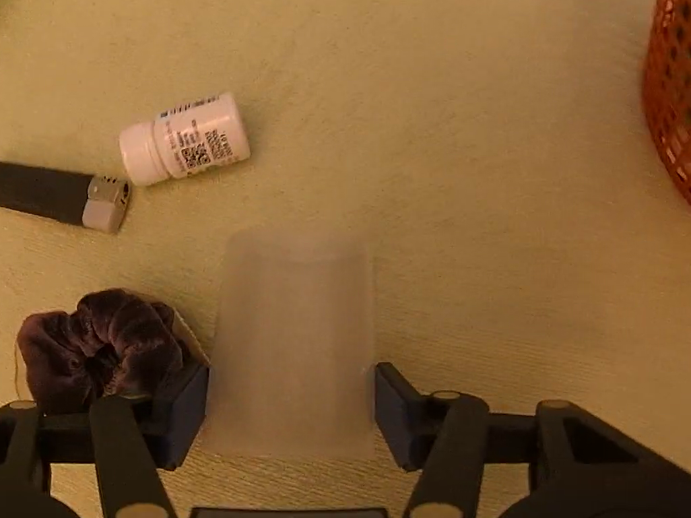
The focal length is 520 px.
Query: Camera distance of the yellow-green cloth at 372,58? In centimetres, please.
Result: About 19.0 cm
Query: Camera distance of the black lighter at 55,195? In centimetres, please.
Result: About 17.4 cm
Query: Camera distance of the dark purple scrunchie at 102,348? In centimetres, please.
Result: About 14.2 cm
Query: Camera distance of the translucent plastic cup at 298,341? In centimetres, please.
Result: About 14.6 cm
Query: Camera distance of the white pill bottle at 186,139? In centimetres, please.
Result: About 16.1 cm
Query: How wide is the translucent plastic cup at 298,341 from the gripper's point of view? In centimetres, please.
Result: About 4.8 cm
